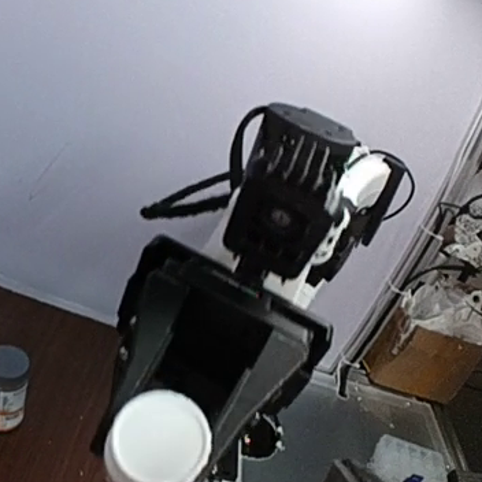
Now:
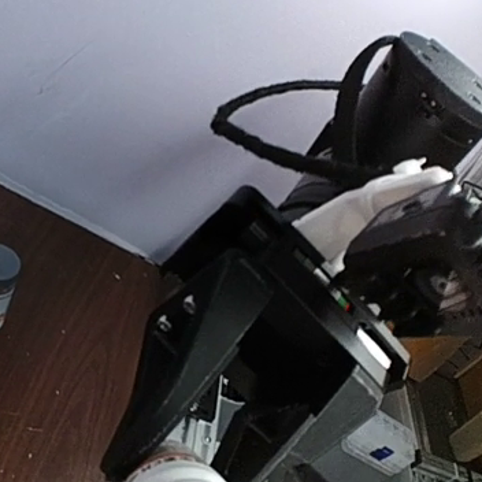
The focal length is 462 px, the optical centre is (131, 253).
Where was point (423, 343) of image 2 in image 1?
[441, 365]
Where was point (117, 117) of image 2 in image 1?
[103, 210]
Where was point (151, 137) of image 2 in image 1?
[138, 224]
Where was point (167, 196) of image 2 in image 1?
hidden
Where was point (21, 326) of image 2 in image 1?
[40, 417]
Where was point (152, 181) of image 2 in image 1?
hidden
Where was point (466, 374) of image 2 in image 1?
out of view
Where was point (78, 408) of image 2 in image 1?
out of view
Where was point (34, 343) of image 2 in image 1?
[55, 431]
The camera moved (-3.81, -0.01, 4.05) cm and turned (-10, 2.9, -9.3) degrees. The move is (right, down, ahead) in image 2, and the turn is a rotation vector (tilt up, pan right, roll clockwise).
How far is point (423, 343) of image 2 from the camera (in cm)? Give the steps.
Same point in image 1: (441, 365)
Lens distortion: too large to triangulate
Depth ≈ 77.2 cm
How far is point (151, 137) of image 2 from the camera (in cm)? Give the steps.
Same point in image 1: (138, 224)
Lens distortion: small
With the camera's turn undone = (138, 224) rotated by (10, -2.9, 9.3) degrees = (126, 141)
Disparity in x = 126 - 151 = -25 px
Pixels from centre = 126 - 131 = -5 px
Depth = (focal length × move right - pixels from centre × move ahead) / disparity = (462 × (-3.81) - (-5) × 4.05) / (-25) = (-1760.22 - (-20.25)) / (-25) = -1739.97 / (-25) = 69.6 cm
